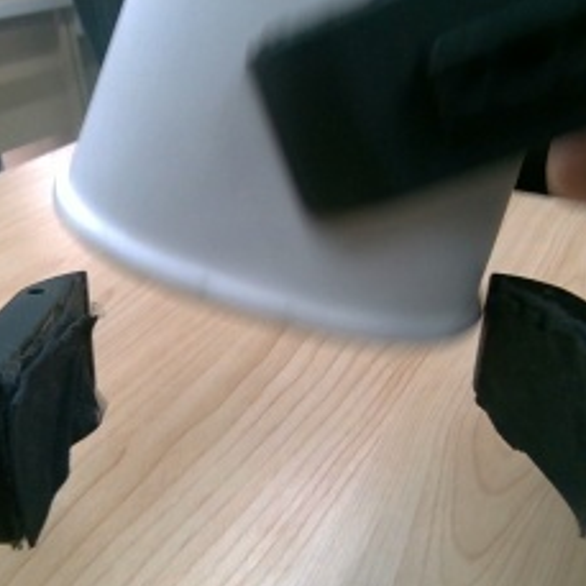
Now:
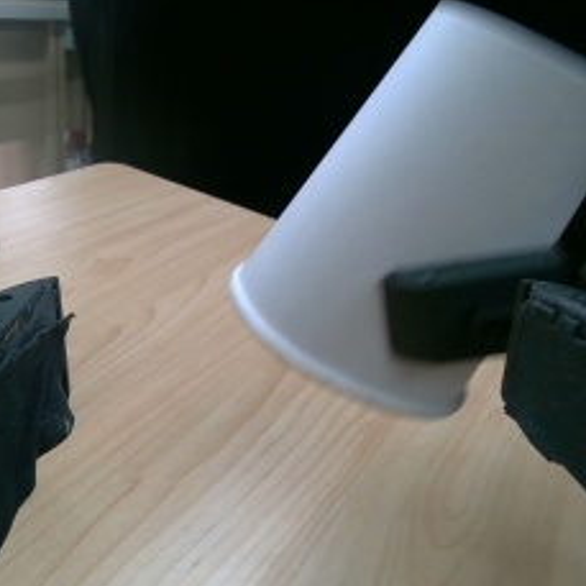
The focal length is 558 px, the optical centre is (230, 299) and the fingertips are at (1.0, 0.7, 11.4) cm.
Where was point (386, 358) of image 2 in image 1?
[312, 229]
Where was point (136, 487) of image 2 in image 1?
[122, 460]
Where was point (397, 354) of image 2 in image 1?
[316, 210]
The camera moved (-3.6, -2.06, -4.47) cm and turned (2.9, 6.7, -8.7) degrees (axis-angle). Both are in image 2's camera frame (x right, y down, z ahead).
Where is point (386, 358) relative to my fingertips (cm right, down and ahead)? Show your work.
Same point in image 1: (312, 229)
Lens distortion: small
Corrected for the turn = (312, 229) rotated by (-2.9, -6.7, 8.7) degrees = (254, 266)
Shift in x = 254 - 386 = -132 px
Pixels from centre = 254 - 230 = 24 px
Depth = (focal length * move right - pixels from centre * move ahead) / shift = (558 * (-3.6) - 24 * (-4.47)) / (-132) = (-2008.8 - (-107.28)) / (-132) = -1901.52 / (-132) = 14.4 cm
Right of the camera = (x - centre x) * depth / focal length = (386 - 230) * 14.4 / 558 = 4.0 cm
Down from the camera = (y - centre y) * depth / focal length = (358 - 299) * 14.4 / 558 = 1.5 cm
From the fingertips = (right, down, depth) - fingertips = (4.0, 1.5, 14.4) - (1.0, 0.7, 11.4) = (3.0, 0.8, 3.0) cm
Is that point where the fingertips would close? no
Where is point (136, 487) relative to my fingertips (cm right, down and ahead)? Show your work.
Same point in image 1: (122, 460)
Lens distortion: small
Corrected for the turn = (122, 460) rotated by (-2.9, -6.7, 8.7) degrees = (24, 473)
Shift in x = 24 - 136 = -112 px
Pixels from centre = 24 - 230 = -206 px
Depth = (focal length * move right - pixels from centre * move ahead) / shift = (558 * (-3.6) - (-206) * (-4.47)) / (-112) = (-2008.8 - 920.82) / (-112) = -2929.62 / (-112) = 26.2 cm
Right of the camera = (x - centre x) * depth / focal length = (136 - 230) * 26.2 / 558 = -4.4 cm
Down from the camera = (y - centre y) * depth / focal length = (487 - 299) * 26.2 / 558 = 8.8 cm
From the fingertips = (right, down, depth) - fingertips = (-4.4, 8.8, 26.2) - (1.0, 0.7, 11.4) = (-5.4, 8.1, 14.8) cm
Is that point where the fingertips would close? no
